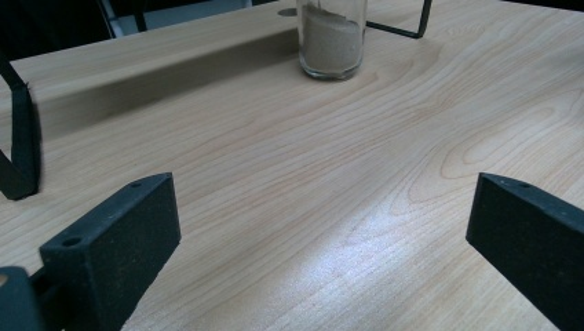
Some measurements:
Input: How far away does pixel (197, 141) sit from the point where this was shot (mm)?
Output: 192 millimeters
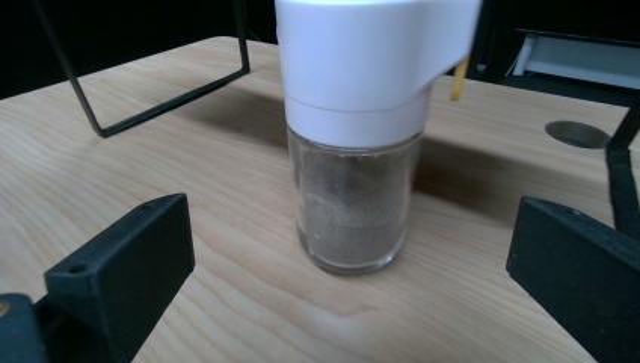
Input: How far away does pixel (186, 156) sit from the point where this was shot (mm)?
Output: 224 millimeters
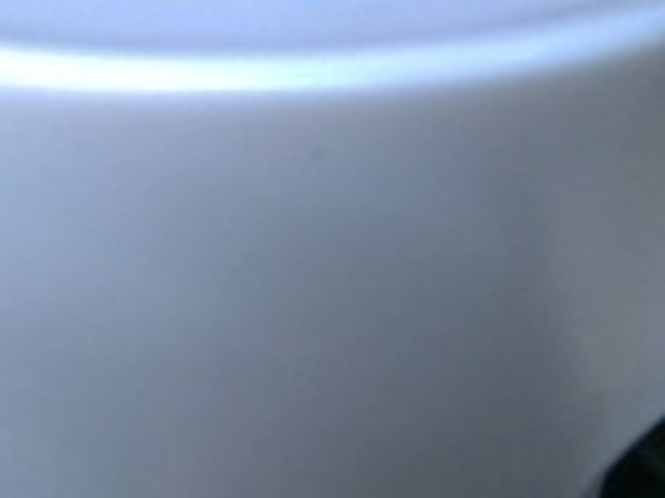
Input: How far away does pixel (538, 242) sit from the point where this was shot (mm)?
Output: 53 millimeters
